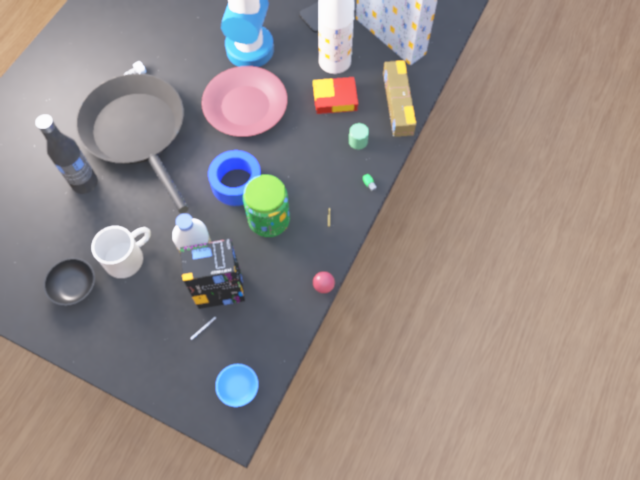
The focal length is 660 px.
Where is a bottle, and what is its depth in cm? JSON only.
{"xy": [67, 157], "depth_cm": 131.9}
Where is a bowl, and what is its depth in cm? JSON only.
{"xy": [69, 281], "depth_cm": 135.6}
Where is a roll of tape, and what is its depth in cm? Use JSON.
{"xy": [227, 165], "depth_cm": 144.6}
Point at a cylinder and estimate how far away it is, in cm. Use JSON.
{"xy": [358, 136], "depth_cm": 145.2}
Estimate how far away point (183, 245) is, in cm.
124.0
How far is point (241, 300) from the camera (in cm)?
133.2
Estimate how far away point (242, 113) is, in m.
1.526
